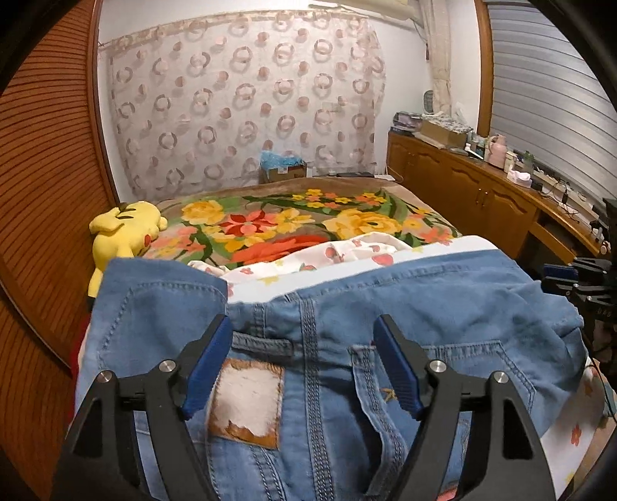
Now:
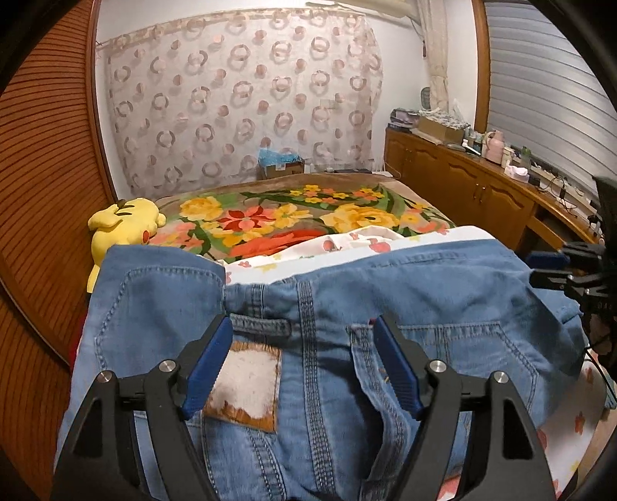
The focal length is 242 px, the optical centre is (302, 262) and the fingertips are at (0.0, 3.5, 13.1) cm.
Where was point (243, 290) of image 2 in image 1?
[246, 309]
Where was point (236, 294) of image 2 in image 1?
[239, 312]
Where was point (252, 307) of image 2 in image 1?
[255, 326]
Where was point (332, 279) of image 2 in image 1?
[335, 299]
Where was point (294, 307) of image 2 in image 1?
[297, 328]
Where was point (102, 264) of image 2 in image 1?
[104, 275]
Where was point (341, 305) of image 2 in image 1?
[344, 325]
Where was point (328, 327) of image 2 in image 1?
[330, 348]
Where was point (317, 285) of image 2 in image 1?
[320, 305]
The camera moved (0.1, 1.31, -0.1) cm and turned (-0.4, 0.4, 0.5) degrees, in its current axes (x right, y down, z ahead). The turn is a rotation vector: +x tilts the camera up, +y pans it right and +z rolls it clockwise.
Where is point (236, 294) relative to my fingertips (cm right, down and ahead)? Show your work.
Same point in image 1: (239, 312)
Lens distortion: small
Without the rotation = (239, 312) rotated by (0.4, -0.4, -0.5) degrees = (238, 311)
Disparity in y = 311 − 294 = 17 px
Pixels from centre = 311 − 262 = 49 px
Depth = (focal length × move down − pixels from centre × move ahead) / disparity = (242 × 1.31 − 49 × (-0.1)) / 17 = (317.02 − (-4.9)) / 17 = 321.92 / 17 = 18.9 cm
Right of the camera ≈ -5.3 cm
Down from the camera ≈ 2.6 cm
Offset = (right, down, depth) − fingertips = (-5.3, 2.6, 18.9) − (0.0, 3.5, 13.1) = (-5.3, -0.9, 5.8) cm
Would closing now pinch that exact spot? no
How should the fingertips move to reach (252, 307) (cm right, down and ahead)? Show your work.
Same point in image 1: (255, 326)
Lens distortion: too large to triangulate
Depth ≈ 18.2 cm
Right of the camera ≈ -3.9 cm
Down from the camera ≈ 3.5 cm
Offset = (right, down, depth) − fingertips = (-3.9, 3.5, 18.2) − (0.0, 3.5, 13.1) = (-3.9, 0.0, 5.1) cm
Would closing now pinch that exact spot? no
